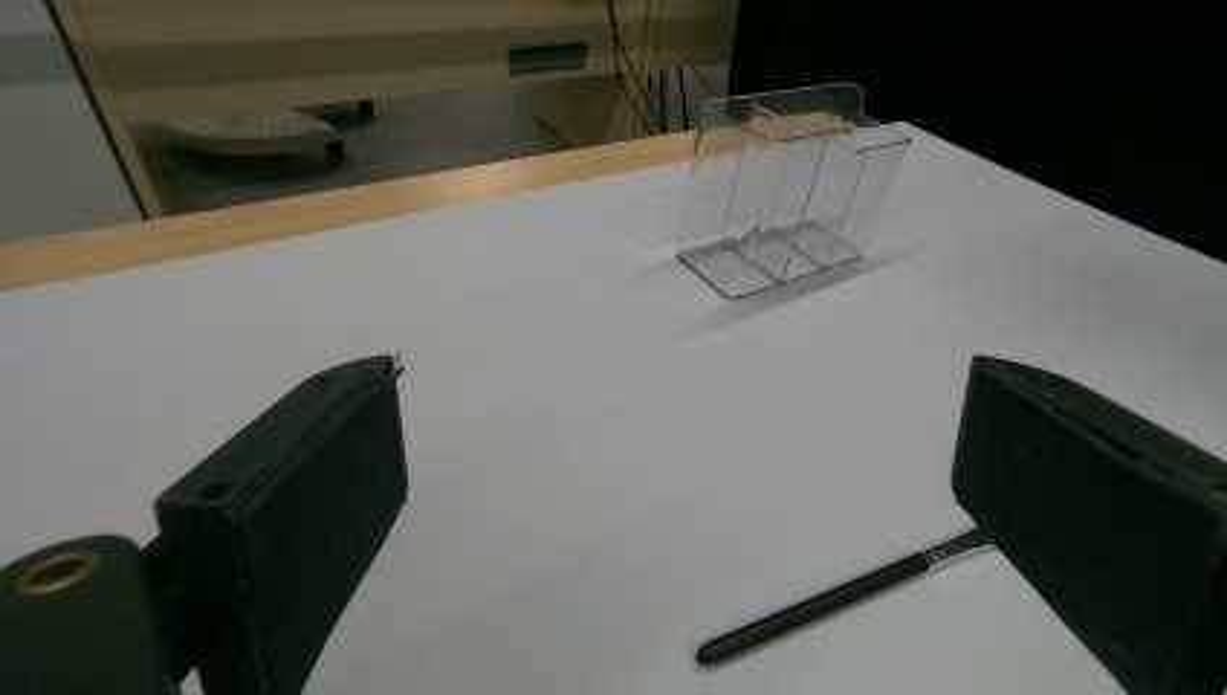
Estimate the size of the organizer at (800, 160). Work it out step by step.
Physical span ≈ 12.4 cm
Edge pixels: (780, 281), (810, 87)
Apparent span = √((810 − 780)² + (281 − 87)²) = 196 px
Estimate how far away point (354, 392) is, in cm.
8.0
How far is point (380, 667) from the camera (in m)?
0.202
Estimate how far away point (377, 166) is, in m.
1.813
